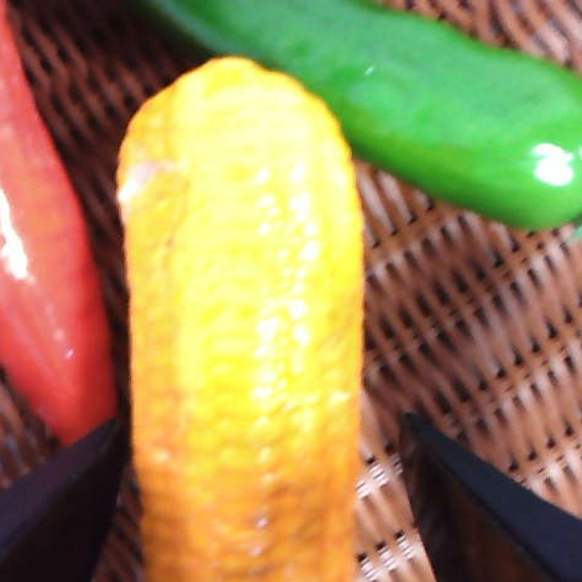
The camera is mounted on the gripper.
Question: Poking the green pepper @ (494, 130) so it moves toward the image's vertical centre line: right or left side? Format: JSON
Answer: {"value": "right"}

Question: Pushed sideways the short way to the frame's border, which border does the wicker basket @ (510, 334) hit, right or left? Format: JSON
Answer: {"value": "right"}

